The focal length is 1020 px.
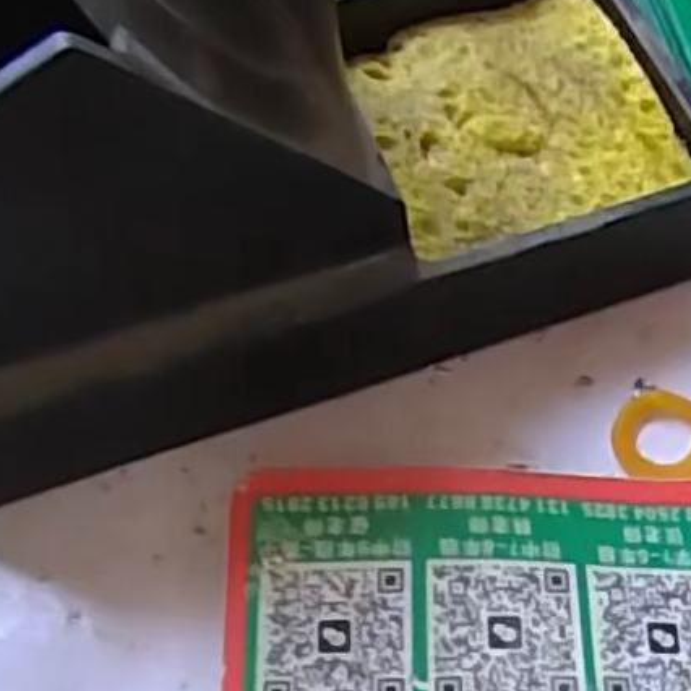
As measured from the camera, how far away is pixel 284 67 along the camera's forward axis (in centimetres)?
15.0

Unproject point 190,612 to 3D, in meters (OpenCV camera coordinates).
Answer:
(-0.025, 0.043, 0.164)

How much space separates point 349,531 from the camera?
16.2cm

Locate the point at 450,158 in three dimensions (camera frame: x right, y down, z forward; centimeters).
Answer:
(2.0, -3.4, 19.5)

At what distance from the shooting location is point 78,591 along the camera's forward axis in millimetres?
168

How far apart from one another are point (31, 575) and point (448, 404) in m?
0.08

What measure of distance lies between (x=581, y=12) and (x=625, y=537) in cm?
10.6

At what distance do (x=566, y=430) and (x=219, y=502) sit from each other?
0.06m

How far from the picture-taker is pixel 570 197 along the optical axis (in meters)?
0.19

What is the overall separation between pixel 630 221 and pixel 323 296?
0.05 meters

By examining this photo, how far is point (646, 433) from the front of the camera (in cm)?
17.8

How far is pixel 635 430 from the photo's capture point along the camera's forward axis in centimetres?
17.8

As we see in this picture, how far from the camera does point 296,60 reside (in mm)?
152

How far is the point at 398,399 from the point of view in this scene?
187 mm

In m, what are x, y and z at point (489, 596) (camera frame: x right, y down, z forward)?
(0.022, 0.039, 0.155)

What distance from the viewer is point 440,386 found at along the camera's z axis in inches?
7.40
